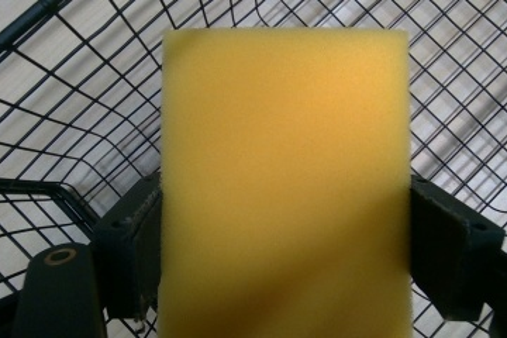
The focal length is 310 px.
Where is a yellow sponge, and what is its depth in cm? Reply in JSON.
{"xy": [286, 185], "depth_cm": 7.7}
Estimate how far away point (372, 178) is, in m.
0.078
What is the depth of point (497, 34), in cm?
14.7
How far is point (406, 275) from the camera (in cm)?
8.0
